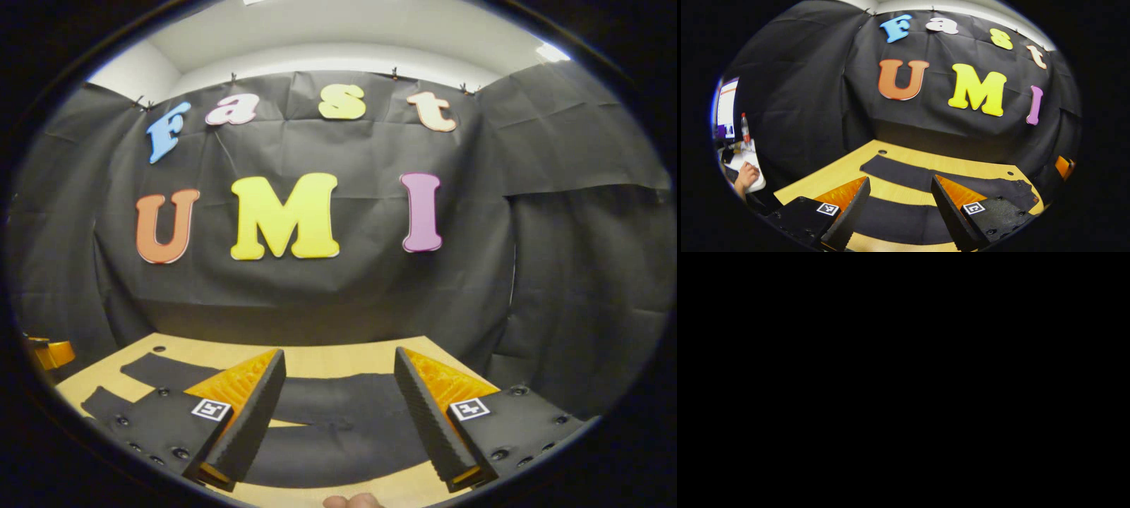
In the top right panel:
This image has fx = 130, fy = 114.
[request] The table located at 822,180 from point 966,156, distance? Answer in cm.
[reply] 74.5 centimeters.
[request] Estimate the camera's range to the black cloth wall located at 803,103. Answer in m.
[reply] 0.550 meters.
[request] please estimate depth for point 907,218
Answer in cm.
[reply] 23.1 centimeters.
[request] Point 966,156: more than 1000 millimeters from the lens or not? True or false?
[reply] False.
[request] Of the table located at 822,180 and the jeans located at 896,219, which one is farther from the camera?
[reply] The table.
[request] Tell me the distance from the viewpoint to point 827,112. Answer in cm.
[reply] 69.9 centimeters.
